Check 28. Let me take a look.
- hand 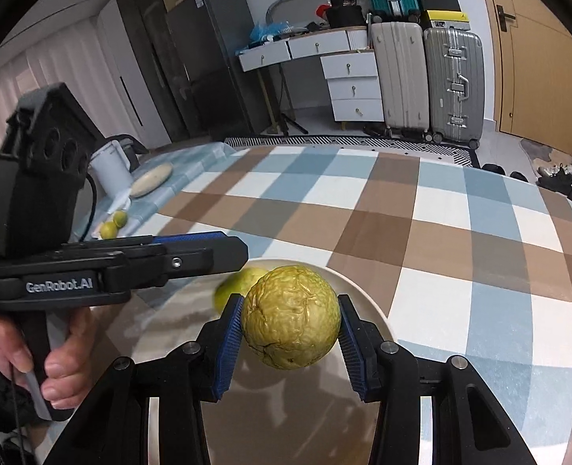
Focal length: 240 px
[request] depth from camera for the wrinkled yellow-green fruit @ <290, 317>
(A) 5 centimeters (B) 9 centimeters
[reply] (B) 9 centimeters
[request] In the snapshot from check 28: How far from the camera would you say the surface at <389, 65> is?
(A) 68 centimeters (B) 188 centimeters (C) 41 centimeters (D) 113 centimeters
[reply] (D) 113 centimeters
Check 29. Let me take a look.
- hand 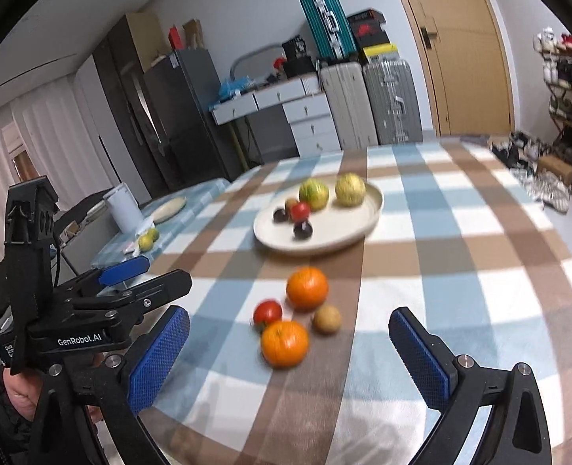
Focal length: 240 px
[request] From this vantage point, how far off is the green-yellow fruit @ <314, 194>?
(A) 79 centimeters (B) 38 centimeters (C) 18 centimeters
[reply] (B) 38 centimeters
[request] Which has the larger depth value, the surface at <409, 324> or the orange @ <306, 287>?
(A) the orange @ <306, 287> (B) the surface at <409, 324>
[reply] (A) the orange @ <306, 287>
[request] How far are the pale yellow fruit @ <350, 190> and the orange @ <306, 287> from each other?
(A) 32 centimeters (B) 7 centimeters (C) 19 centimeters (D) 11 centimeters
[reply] (C) 19 centimeters
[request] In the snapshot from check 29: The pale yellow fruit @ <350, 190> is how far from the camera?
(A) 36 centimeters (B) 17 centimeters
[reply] (A) 36 centimeters
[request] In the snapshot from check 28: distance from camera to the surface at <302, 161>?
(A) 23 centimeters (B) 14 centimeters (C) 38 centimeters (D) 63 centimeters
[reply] (C) 38 centimeters
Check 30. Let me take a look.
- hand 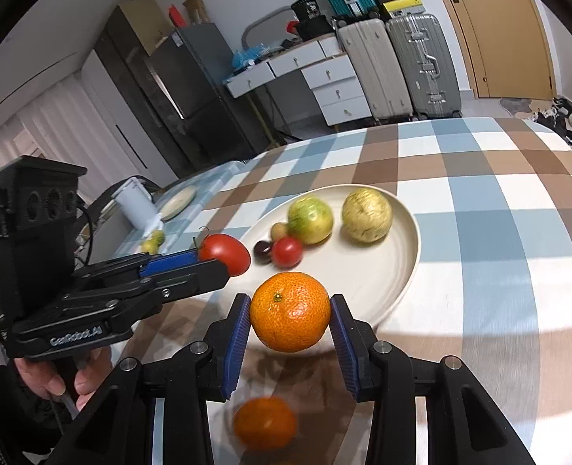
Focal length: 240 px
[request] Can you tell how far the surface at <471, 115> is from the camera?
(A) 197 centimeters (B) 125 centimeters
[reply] (B) 125 centimeters
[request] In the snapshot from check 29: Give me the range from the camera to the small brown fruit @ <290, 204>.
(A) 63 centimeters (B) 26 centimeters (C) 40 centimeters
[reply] (C) 40 centimeters
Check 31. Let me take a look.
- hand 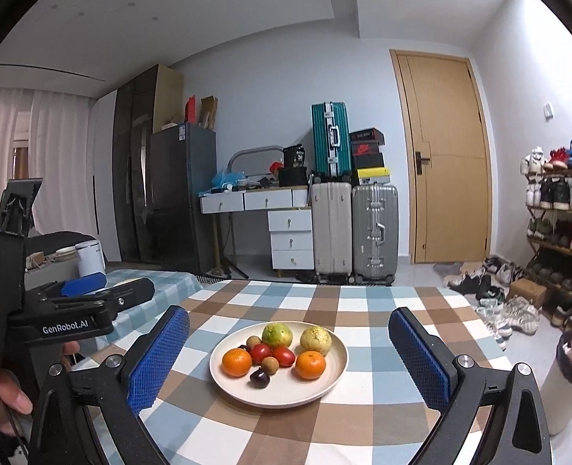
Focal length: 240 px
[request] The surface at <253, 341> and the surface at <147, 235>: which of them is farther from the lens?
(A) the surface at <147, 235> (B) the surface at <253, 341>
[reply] (A) the surface at <147, 235>
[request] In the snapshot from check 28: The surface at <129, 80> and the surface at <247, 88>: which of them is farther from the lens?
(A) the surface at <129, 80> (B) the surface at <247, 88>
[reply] (A) the surface at <129, 80>
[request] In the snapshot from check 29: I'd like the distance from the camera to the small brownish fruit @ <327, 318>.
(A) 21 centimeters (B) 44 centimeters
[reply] (A) 21 centimeters
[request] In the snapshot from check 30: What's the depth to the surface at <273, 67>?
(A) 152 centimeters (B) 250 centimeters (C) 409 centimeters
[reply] (A) 152 centimeters
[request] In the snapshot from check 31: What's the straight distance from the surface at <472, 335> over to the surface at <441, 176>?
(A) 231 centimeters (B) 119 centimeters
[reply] (A) 231 centimeters
